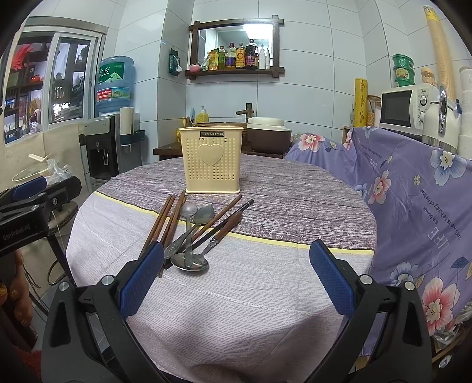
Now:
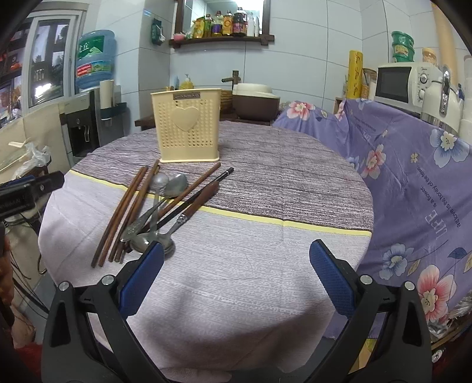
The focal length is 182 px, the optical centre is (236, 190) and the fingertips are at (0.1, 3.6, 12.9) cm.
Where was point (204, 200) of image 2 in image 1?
[230, 227]
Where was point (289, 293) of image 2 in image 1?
[304, 299]
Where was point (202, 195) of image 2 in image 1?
[229, 223]
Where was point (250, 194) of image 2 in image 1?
[269, 222]
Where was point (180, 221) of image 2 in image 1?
[211, 244]
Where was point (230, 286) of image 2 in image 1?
[257, 295]
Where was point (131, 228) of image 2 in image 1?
[170, 249]
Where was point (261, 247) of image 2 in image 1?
[280, 265]
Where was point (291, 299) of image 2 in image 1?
[306, 304]
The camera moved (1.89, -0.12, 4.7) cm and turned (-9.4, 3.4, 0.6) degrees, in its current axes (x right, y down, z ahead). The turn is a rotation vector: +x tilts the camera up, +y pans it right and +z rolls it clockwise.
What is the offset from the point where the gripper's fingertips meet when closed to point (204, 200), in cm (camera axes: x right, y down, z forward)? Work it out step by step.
Same point in image 1: (230, 227)
Lens distortion: small
Corrected for the turn = (230, 227) rotated by (9.4, -3.4, -0.6) degrees = (220, 197)
Disparity in x = 220 - 204 = 16 px
Pixels from centre = 220 - 236 = -16 px
Depth = (focal length * move right - pixels from centre * move ahead) / disparity = (182 * 1.89 - (-16) * 4.7) / 16 = (343.98 - (-75.2)) / 16 = 419.18 / 16 = 26.2 cm
Right of the camera = (x - centre x) * depth / focal length = (204 - 236) * 26.2 / 182 = -4.6 cm
Down from the camera = (y - centre y) * depth / focal length = (200 - 190) * 26.2 / 182 = 1.4 cm
From the fingertips = (right, down, depth) - fingertips = (-4.6, 1.4, 26.2) - (0.1, 3.6, 12.9) = (-4.7, -2.2, 13.3) cm
Is that point where the fingertips would close? no
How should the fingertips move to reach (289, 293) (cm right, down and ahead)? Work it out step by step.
Same point in image 1: (304, 299)
Lens distortion: too large to triangulate
Estimated depth: about 14.2 cm
Right of the camera: about 4.8 cm
Down from the camera: about 9.5 cm
From the fingertips = (right, down, depth) - fingertips = (4.8, 9.5, 14.2) - (0.1, 3.6, 12.9) = (4.7, 5.9, 1.3) cm
Is that point where the fingertips would close? no
